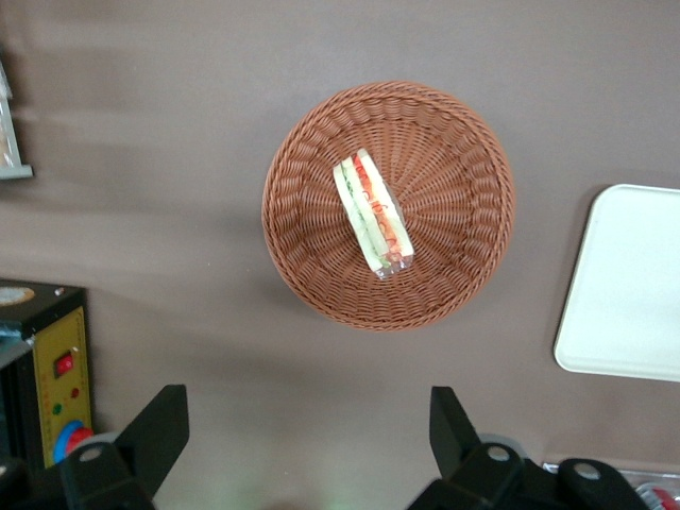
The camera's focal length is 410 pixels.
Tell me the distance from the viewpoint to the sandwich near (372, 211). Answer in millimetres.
I'd say 442 millimetres.
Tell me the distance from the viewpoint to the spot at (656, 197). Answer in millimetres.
I'd say 524 millimetres.
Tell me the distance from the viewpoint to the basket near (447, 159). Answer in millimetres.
I'd say 503 millimetres.
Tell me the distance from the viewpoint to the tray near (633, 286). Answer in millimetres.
I'd say 558 millimetres.
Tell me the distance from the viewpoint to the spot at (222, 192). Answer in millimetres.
I'd say 532 millimetres.
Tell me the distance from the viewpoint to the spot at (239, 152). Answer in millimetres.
I'd say 518 millimetres.
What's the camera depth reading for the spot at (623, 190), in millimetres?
522 millimetres, roughly.
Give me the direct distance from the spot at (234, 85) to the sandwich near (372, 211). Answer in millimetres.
Close to 235 millimetres.
